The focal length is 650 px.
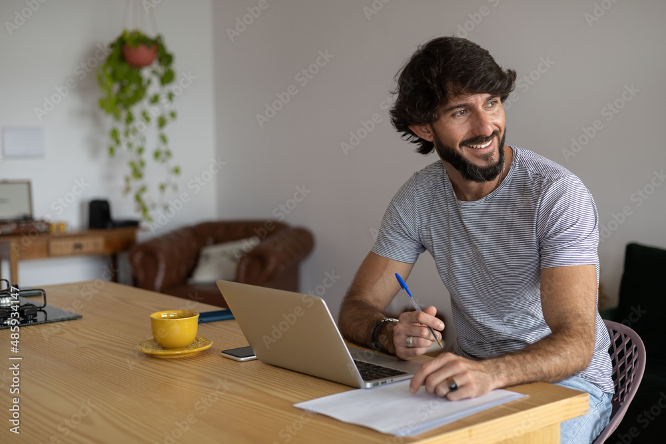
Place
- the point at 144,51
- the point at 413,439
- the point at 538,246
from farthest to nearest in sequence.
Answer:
the point at 144,51 > the point at 538,246 > the point at 413,439

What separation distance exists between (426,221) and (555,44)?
170 cm

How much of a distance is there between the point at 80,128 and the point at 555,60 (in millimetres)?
3293

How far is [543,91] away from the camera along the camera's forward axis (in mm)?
3068

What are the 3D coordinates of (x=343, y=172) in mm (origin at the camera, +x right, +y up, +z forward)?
(66, 316, 4188)

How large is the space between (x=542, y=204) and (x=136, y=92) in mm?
3685

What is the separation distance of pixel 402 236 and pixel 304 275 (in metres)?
2.92

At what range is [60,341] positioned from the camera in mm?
1441

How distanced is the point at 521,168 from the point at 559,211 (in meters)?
0.17

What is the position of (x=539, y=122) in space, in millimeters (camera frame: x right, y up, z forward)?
(981, 471, 3094)

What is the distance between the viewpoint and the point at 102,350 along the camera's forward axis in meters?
1.37

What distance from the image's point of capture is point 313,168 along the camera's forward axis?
174 inches

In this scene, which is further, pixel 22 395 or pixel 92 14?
pixel 92 14

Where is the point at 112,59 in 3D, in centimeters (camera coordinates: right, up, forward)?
(-150, 111, 446)

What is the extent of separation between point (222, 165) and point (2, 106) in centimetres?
163

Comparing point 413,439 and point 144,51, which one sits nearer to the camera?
point 413,439

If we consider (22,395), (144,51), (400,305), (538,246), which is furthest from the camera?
(144,51)

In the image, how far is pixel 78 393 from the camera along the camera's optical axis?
1.08m

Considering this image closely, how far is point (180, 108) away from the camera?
16.8ft

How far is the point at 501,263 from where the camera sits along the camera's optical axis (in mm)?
1547

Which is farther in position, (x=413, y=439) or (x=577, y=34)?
(x=577, y=34)

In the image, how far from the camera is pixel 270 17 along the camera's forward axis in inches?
184

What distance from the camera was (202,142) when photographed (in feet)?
17.3
